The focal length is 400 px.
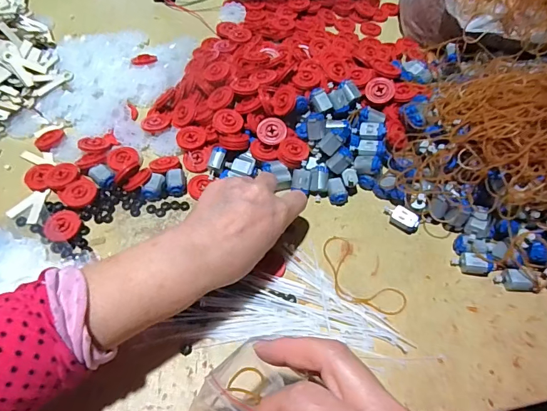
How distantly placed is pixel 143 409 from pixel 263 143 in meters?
0.27

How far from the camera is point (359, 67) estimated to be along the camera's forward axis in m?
0.47

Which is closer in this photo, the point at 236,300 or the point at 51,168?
the point at 236,300

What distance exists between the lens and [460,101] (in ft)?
1.33

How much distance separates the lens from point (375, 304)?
364mm

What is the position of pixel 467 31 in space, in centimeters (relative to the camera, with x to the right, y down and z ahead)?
(23.9, -21.4, 49.0)

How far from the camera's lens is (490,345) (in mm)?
346

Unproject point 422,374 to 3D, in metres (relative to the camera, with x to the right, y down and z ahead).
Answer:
(0.123, 0.140, 0.329)

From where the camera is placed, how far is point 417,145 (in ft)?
1.40

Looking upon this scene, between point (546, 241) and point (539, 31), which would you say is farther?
point (539, 31)

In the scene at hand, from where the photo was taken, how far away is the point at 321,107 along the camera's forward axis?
43.5 centimetres

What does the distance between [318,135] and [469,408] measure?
28.0 centimetres

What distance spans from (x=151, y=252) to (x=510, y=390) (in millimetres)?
307

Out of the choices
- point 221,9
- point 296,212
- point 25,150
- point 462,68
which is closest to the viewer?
point 296,212

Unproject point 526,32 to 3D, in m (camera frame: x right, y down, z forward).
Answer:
(0.293, -0.200, 0.462)

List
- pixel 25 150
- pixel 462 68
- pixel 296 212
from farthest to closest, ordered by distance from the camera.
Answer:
pixel 462 68 > pixel 25 150 > pixel 296 212

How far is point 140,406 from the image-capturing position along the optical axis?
0.31 meters

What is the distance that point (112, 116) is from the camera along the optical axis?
1.488 feet

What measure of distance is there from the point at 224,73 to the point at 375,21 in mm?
286

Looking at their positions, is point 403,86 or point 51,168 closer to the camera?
point 51,168

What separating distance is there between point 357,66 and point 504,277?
0.918ft

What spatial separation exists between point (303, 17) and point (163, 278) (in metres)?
0.48

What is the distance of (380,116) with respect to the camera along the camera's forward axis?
0.44 metres
